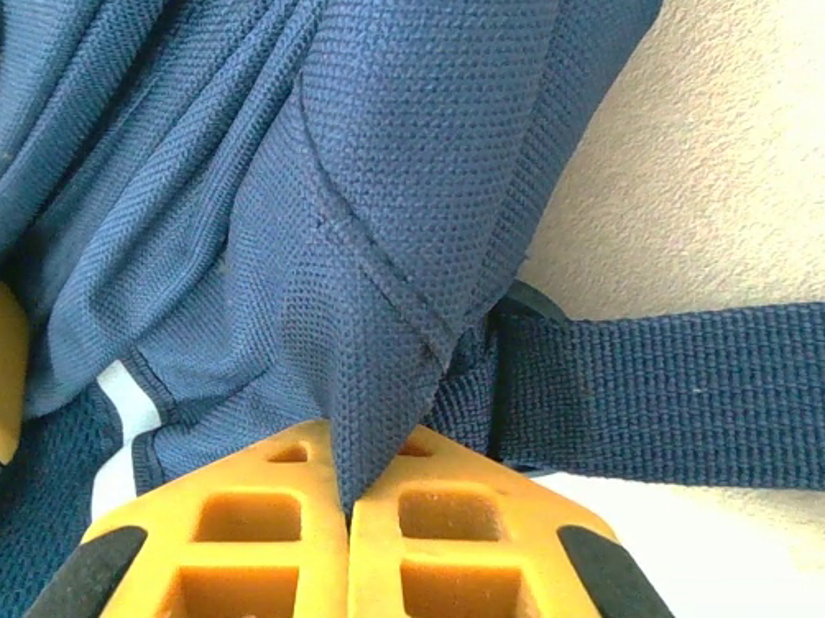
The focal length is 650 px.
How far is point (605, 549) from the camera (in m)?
0.060
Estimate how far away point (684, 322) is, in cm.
9.4
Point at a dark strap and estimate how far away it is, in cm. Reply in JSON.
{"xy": [742, 396], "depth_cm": 9.1}
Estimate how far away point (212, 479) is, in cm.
7.4
